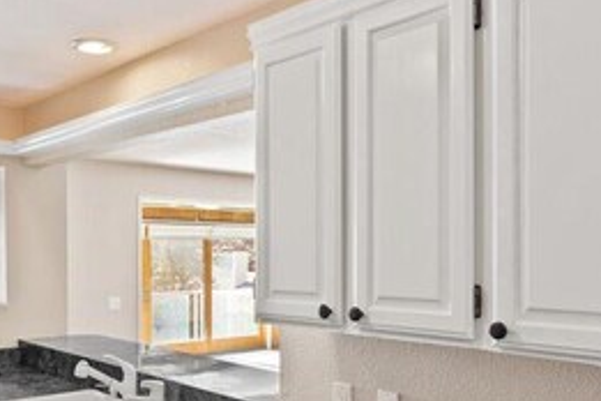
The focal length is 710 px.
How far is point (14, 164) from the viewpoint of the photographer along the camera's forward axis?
12.7ft

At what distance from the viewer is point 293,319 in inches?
72.5

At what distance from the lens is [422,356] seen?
1.95 meters

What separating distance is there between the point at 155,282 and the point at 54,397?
3.18 m

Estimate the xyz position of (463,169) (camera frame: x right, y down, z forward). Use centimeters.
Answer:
(32, -6, 150)

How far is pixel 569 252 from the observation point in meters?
1.35

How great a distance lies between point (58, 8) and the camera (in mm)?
2435

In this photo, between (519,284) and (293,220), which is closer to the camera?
(519,284)

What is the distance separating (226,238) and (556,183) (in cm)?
546

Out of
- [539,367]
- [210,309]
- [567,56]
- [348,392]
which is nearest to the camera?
[567,56]

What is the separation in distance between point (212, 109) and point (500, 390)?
58.2 inches

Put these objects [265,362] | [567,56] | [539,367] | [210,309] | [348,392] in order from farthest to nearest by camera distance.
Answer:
[210,309] → [265,362] → [348,392] → [539,367] → [567,56]

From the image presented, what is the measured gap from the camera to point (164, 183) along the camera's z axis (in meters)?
6.12

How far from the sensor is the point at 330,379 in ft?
7.09

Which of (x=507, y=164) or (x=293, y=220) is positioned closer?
(x=507, y=164)

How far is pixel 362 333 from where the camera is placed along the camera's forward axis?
1694 millimetres

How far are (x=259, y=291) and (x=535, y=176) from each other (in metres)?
0.83

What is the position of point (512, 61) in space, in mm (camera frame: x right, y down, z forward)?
(397, -262, 1447)

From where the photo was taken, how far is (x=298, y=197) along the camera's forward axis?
6.09 feet

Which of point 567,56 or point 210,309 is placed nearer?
point 567,56

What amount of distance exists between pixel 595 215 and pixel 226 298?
5581 mm

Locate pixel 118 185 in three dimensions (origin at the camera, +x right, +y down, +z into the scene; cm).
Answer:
(-153, -12, 578)

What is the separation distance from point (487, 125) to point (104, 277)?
15.5 feet
